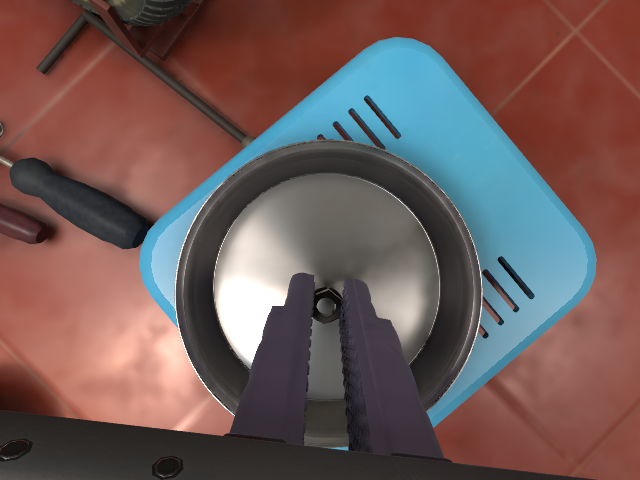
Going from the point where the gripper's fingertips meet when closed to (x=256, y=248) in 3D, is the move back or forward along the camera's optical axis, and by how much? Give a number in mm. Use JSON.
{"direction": "forward", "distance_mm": 22}

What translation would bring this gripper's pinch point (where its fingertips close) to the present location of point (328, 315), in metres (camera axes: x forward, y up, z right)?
(-0.001, -0.008, 0.001)

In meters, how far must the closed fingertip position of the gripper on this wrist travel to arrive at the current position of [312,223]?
0.04

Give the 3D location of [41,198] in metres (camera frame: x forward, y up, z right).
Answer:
(0.360, 0.037, -0.245)

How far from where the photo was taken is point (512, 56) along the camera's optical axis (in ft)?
1.30

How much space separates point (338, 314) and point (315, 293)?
0.02 metres

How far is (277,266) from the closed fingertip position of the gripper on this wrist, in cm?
3.8

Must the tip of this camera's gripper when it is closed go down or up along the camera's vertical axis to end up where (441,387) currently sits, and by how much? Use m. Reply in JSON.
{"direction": "down", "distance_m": 0.043}

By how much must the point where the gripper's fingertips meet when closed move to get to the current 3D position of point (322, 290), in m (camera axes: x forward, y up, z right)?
(0.004, 0.004, -0.002)

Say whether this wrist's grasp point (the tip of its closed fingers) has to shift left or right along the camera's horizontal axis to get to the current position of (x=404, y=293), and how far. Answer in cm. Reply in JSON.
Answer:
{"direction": "right", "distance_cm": 4.4}

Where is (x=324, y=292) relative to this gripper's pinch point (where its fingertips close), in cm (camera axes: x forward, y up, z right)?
(-0.3, 0.4, -0.1)

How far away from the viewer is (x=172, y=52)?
38.9 cm

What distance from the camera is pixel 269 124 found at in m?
0.39

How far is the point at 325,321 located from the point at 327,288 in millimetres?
17

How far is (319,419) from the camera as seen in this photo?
0.21m

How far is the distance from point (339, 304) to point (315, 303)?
12 mm

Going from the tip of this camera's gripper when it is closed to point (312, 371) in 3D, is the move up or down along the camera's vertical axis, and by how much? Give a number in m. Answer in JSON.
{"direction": "down", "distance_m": 0.044}

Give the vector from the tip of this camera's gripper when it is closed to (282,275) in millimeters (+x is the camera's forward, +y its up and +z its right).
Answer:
(22, 10, -24)

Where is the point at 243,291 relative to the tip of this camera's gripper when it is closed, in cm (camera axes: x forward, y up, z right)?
(2.1, 0.1, -4.6)

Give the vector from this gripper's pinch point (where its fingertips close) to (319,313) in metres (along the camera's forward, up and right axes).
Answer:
(-0.002, -0.007, -0.004)
